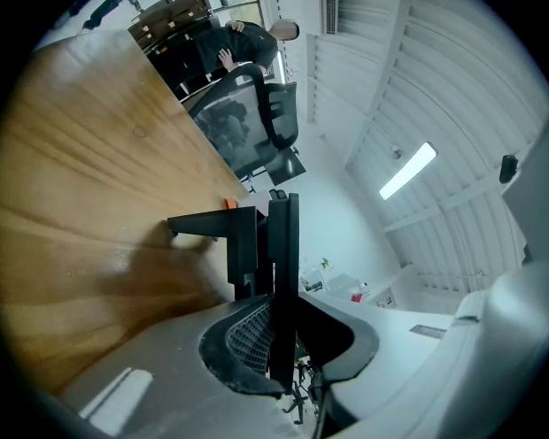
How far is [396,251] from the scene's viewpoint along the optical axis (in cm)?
196.8

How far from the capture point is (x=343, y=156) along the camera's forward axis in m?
2.58

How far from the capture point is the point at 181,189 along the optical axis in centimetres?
15.9

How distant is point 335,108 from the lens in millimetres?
2055

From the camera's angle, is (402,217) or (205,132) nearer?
(205,132)

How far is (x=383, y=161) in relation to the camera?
5.571 feet

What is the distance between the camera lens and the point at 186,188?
0.567 ft

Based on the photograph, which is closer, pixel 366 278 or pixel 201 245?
pixel 201 245

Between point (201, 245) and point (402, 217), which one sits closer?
point (201, 245)

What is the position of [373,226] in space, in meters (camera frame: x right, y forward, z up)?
(1.859, 2.171, -0.123)

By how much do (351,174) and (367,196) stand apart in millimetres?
565

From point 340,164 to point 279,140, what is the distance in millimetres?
2563

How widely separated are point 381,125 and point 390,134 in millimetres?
194

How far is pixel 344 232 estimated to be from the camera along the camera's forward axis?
7.238ft

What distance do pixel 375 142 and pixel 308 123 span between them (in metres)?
1.99

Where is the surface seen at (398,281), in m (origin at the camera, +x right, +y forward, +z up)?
(2.295, 1.805, -1.152)

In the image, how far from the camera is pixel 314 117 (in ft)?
9.31

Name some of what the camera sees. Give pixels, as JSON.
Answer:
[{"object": "handset", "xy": [282, 250]}]
